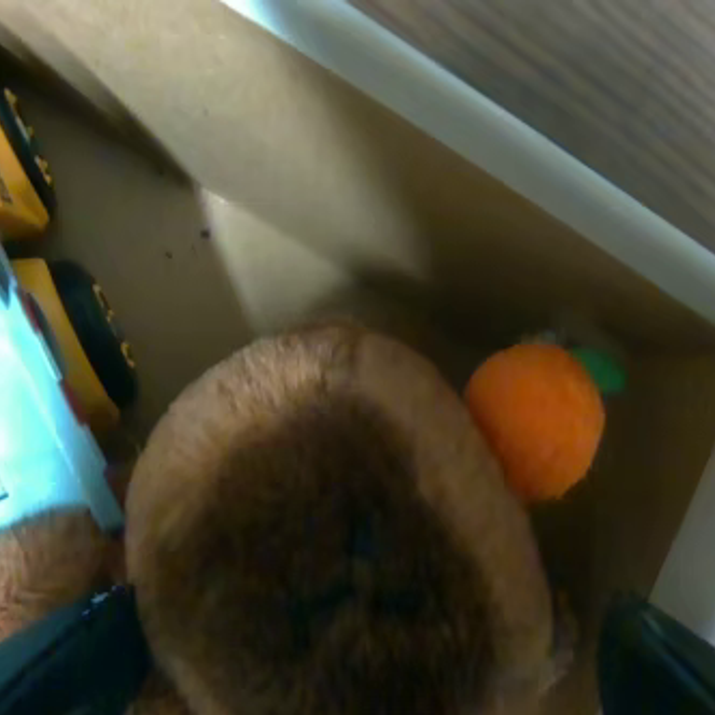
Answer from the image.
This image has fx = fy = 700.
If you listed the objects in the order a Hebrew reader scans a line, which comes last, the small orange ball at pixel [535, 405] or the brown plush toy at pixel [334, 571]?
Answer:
the brown plush toy
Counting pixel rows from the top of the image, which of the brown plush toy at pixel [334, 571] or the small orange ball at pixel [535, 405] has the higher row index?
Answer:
the brown plush toy
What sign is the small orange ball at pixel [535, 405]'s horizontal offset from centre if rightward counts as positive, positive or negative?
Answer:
positive
